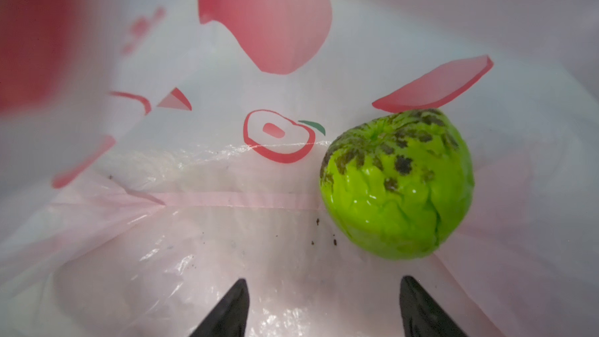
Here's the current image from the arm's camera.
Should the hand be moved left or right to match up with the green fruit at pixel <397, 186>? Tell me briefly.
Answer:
Right.
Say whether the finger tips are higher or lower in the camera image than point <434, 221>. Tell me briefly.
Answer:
In the camera image, the finger tips appear lower than point <434, 221>.
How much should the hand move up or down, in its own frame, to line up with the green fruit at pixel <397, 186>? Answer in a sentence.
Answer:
You'd move 32 millimetres up.
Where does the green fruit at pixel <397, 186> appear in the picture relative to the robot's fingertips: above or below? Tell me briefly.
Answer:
In the picture, the green fruit at pixel <397, 186> is above the robot's fingertips.
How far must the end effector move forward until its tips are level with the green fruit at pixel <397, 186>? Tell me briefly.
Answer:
Still 22 millimetres.
